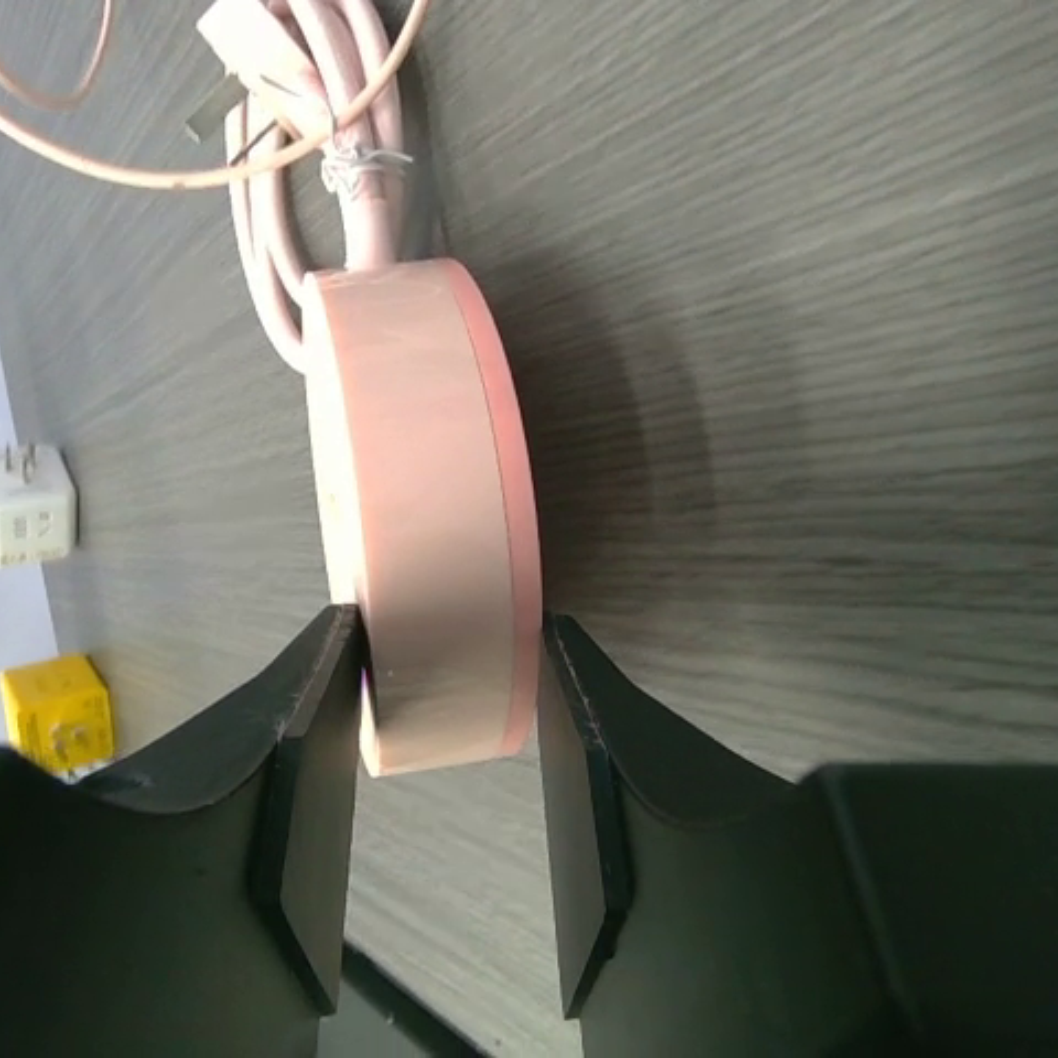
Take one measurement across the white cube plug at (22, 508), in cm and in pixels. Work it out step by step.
Physical size ≈ 7.7 cm
Edges: (14, 447), (30, 563)
Apparent size = √((30 - 14)² + (563 - 447)²) = 117 px
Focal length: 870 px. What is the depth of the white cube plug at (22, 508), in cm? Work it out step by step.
Distance from the camera = focal length × physical size / apparent size = 870 × 7.7 / 117 = 57.3 cm
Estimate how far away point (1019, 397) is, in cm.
10.9
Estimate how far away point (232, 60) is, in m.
0.215
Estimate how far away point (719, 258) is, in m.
0.141
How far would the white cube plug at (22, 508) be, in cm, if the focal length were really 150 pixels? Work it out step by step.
Distance from the camera = focal length × physical size / apparent size = 150 × 7.7 / 117 = 9.9 cm
